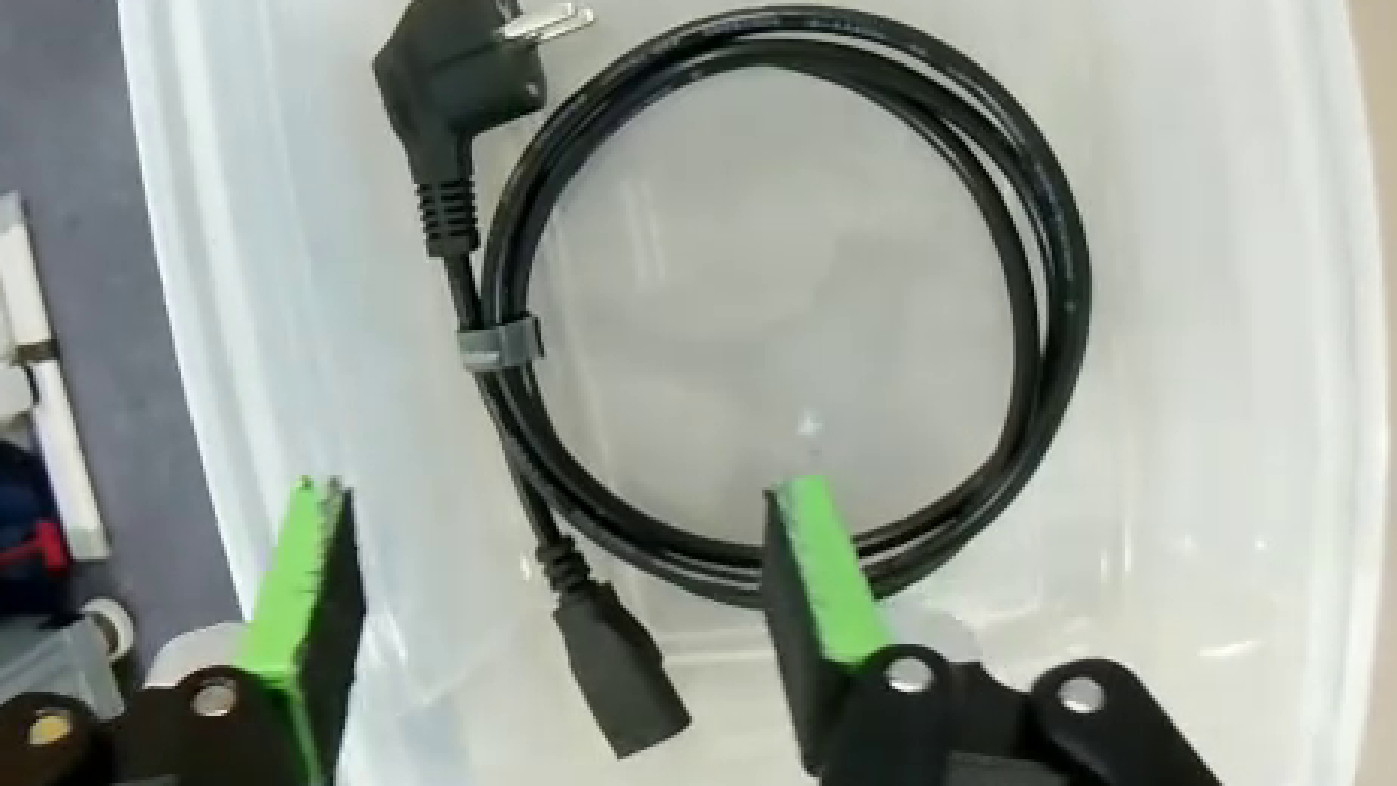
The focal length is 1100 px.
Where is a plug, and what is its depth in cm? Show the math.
Position in the image: (458, 68)
Opposite edges: (372, 62), (496, 126)
Span in the image = sqrt((496 - 372)^2 + (126 - 62)^2) = 140 px
Real span: about 3.3 cm
Distance from the camera = focal length * real span / span in the image = 1100 * 3.3 / 140 = 25.9 cm
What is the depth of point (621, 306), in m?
0.283
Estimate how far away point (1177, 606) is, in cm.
24.3
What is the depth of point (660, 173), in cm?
27.8
